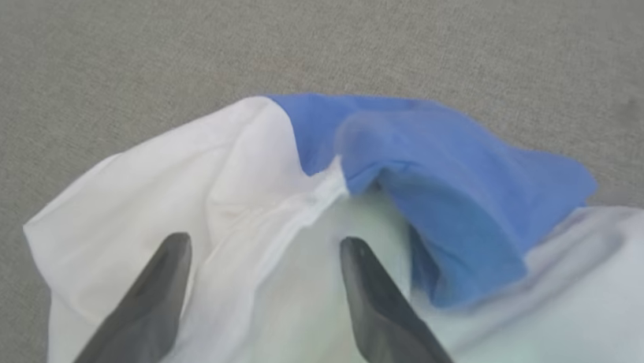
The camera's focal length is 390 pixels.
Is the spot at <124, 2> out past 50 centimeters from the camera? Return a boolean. false
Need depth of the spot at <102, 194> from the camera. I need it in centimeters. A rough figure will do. around 15 centimeters
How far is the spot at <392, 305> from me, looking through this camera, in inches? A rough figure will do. around 3 inches
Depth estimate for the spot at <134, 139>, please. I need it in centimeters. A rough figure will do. around 21 centimeters
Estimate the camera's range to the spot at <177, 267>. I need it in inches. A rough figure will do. around 4 inches
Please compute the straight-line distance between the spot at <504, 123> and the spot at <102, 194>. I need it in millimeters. around 199 millimeters
